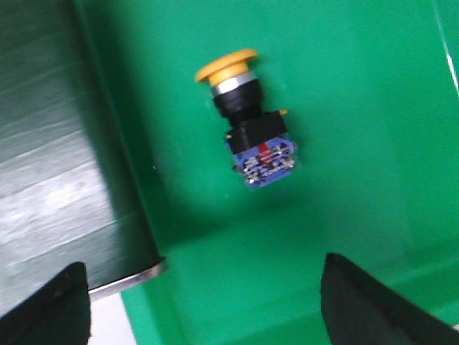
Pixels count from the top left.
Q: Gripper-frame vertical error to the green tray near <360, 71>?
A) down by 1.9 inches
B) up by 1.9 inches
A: B)
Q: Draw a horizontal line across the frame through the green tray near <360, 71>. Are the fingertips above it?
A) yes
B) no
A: B)
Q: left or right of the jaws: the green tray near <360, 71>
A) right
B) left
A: A)
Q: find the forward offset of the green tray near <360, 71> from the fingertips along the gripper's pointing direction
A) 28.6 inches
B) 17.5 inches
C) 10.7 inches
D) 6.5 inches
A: D)
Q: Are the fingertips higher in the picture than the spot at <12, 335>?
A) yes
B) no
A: A)
